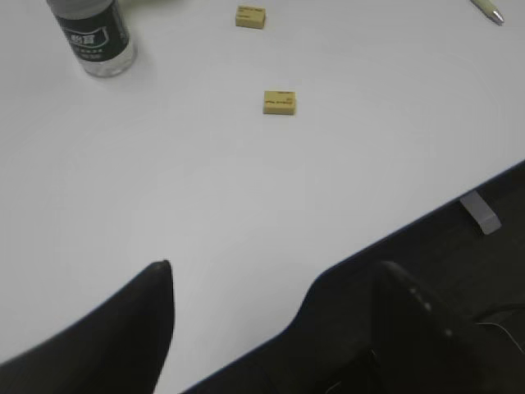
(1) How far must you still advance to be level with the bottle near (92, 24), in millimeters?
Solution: ~296 mm
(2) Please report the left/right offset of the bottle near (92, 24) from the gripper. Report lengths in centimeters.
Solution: Left: 15.9 cm
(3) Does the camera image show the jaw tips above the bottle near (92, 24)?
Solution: No
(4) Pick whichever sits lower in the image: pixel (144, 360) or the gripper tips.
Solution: Pixel (144, 360)
